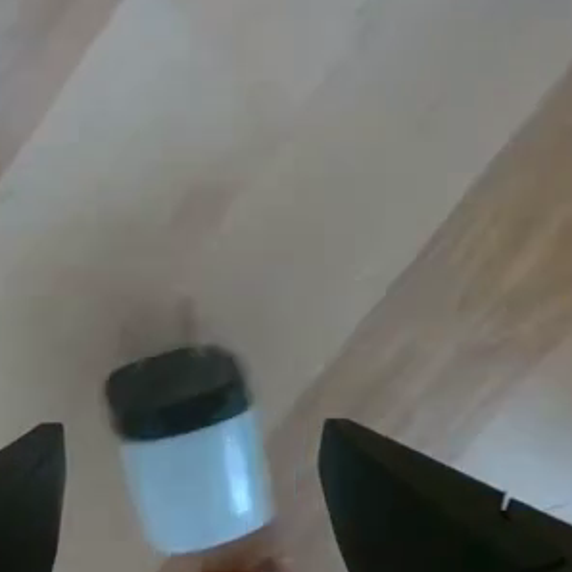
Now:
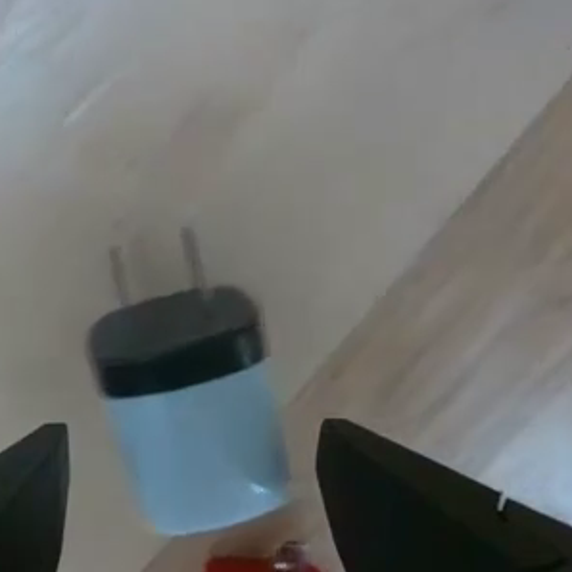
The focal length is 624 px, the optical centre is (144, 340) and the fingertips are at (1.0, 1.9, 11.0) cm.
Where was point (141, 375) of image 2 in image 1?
[151, 419]
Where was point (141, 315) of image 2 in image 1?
[147, 371]
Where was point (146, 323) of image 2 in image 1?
[153, 378]
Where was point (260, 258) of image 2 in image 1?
[243, 323]
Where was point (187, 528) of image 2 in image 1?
[182, 548]
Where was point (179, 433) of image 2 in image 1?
[179, 468]
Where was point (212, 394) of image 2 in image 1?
[206, 436]
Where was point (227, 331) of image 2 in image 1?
[221, 385]
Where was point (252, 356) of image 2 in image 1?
[240, 403]
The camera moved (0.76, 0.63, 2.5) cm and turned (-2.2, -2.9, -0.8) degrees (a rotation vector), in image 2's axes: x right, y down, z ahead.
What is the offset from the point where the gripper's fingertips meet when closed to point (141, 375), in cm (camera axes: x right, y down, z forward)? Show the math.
Match in image 1: (151, 419)
Lens distortion: small
Corrected for the turn = (151, 419) rotated by (2.2, 2.9, 0.8) degrees = (182, 395)
Disparity in x = 182 - 141 = 41 px
Pixels from centre = 182 - 144 = 38 px
Depth = (focal length * move right - pixels from centre * move ahead) / disparity = (624 * 0.76 - 38 * 2.5) / 41 = (474.24 - 95) / 41 = 379.24 / 41 = 9.2 cm
Right of the camera = (x - centre x) * depth / focal length = (141 - 144) * 9.2 / 624 = 0.0 cm
Down from the camera = (y - centre y) * depth / focal length = (375 - 340) * 9.2 / 624 = 0.5 cm
From the fingertips = (right, down, depth) - fingertips = (0.0, 0.5, 9.2) - (1.0, 1.9, 11.0) = (-1.0, -1.4, -1.8) cm
Is that point where the fingertips would close? no
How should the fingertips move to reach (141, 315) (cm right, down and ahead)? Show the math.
Match in image 1: (147, 371)
Lens distortion: small
Corrected for the turn = (147, 371) rotated by (2.2, 2.9, 0.8) degrees = (178, 347)
Disparity in x = 178 - 141 = 37 px
Pixels from centre = 178 - 144 = 34 px
Depth = (focal length * move right - pixels from centre * move ahead) / disparity = (624 * 0.76 - 34 * 2.5) / 37 = (474.24 - 85) / 37 = 389.24 / 37 = 10.5 cm
Right of the camera = (x - centre x) * depth / focal length = (141 - 144) * 10.5 / 624 = -0.1 cm
Down from the camera = (y - centre y) * depth / focal length = (315 - 340) * 10.5 / 624 = -0.4 cm
From the fingertips = (right, down, depth) - fingertips = (-0.1, -0.4, 10.5) - (1.0, 1.9, 11.0) = (-1.1, -2.3, -0.5) cm
Is that point where the fingertips would close? no
